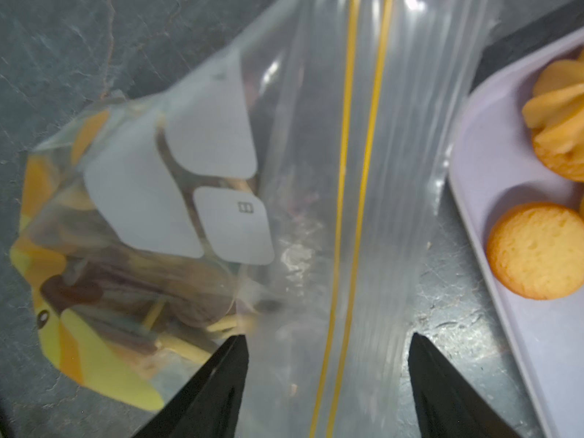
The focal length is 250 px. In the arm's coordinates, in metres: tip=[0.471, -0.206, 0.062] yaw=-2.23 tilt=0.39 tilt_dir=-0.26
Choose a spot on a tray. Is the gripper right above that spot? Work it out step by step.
Tray: at (581, 338)
Spot straight below the gripper: (337, 296)
Gap right in the picture ≈ 0.121 m
Gap up in the picture ≈ -0.010 m
Picture right, in the arm's axes = (cos(yaw), sin(yaw)) = (cos(-2.23), sin(-2.23)) = (-0.612, -0.790)
Picture up, in the arm's axes = (-sin(yaw), cos(yaw)) = (0.790, -0.612)
Move = gap right × picture right + gap up × picture up = 0.121 × (-0.612, -0.790) + (-0.010) × (0.790, -0.612) = (-0.082, -0.089) m
New position = tip + move = (0.471, -0.206) + (-0.082, -0.089) = (0.389, -0.295) m
Length of the move = √((-0.082)² + (-0.089)²) = 0.121 m
Lined up (within 0.02 m)? 0.121 ≥ 0.02, so no
